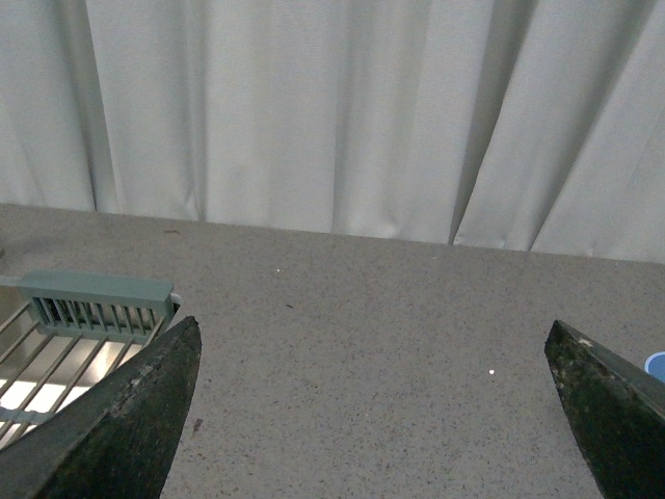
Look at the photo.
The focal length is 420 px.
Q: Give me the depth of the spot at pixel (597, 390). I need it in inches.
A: 3.2 in
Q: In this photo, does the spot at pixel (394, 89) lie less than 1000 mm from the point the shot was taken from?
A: yes
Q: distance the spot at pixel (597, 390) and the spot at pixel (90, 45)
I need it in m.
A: 0.668 m
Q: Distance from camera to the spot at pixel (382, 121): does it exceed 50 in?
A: no
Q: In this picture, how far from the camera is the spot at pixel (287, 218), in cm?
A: 66.1 cm
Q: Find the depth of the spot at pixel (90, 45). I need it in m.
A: 0.544 m
